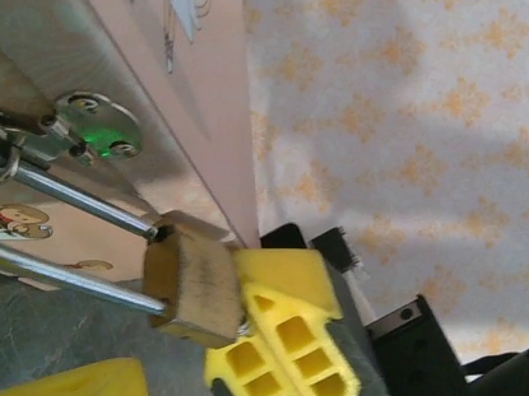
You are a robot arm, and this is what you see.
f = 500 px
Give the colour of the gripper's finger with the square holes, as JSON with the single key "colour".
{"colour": "yellow"}
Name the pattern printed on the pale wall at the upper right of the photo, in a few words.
Orange-yellow flowers
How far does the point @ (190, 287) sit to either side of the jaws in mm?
Left by 35 millimetres
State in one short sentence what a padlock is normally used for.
It is used to lock things such as doors, gates or boxes shut.
